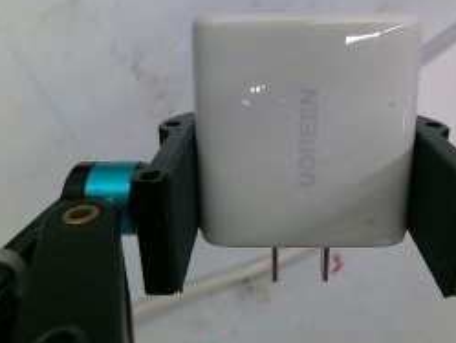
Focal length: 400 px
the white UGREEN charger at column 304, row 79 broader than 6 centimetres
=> No
